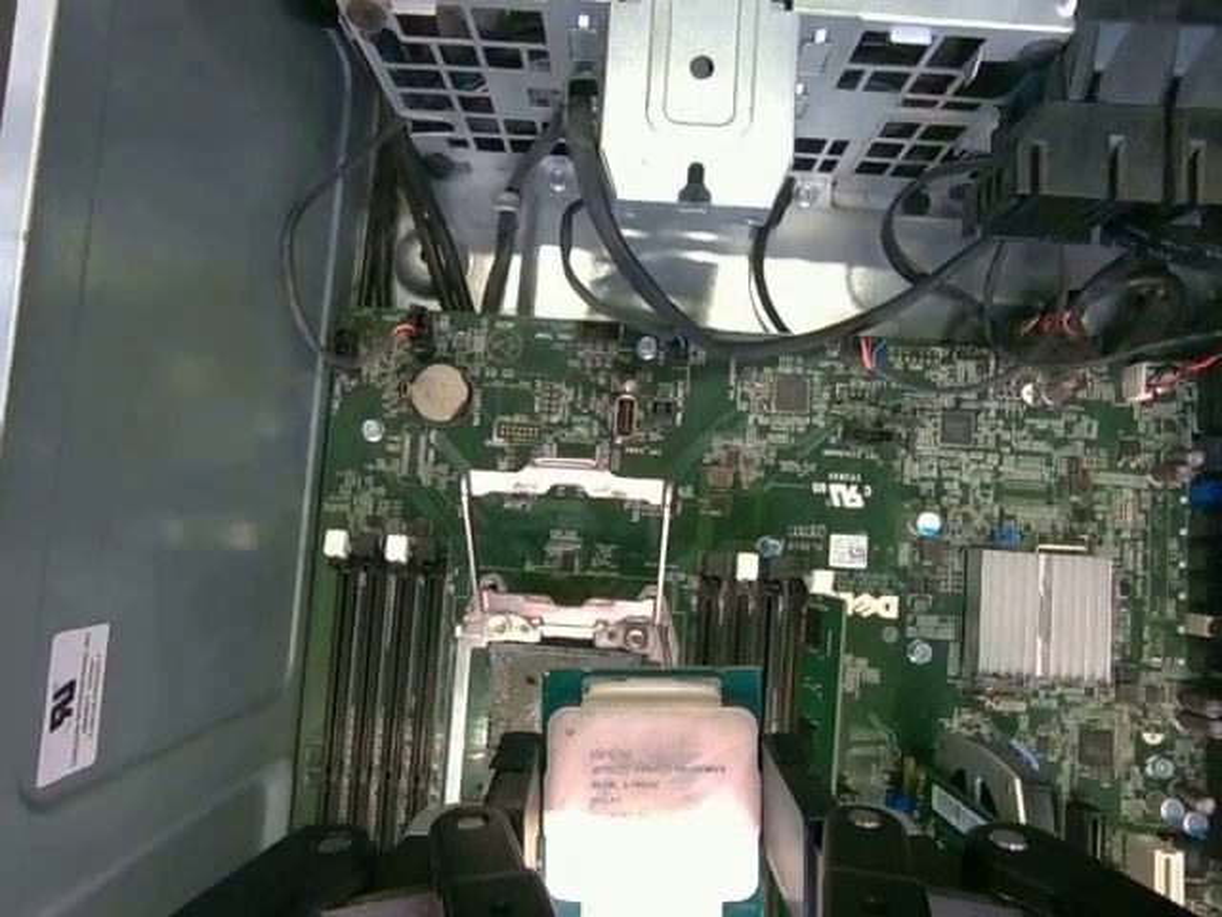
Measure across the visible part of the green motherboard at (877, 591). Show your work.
True size ≈ 29.8 cm
Edge pixels: (316, 575), (1181, 600)
Size in the image = √((1181 − 316)² + (600 − 575)²) = 865 px
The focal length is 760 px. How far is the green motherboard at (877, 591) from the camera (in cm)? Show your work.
Distance = focal length × true size ÷ size in the image = 760 × 29.8 ÷ 865 = 26.2 cm
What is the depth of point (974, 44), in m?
0.20
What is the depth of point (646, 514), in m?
0.26
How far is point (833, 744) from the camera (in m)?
0.22
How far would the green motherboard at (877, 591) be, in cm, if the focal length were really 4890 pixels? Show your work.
Distance = focal length × true size ÷ size in the image = 4890 × 29.8 ÷ 865 = 168.5 cm
